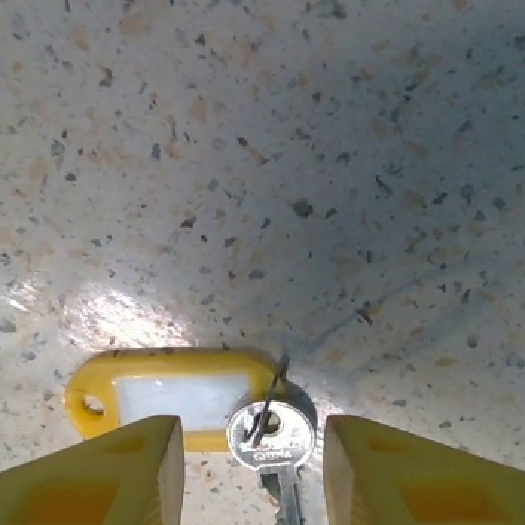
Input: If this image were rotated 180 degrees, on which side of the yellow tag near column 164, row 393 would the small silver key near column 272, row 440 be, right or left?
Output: left
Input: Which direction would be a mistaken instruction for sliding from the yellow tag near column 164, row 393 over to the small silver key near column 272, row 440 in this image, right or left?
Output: left
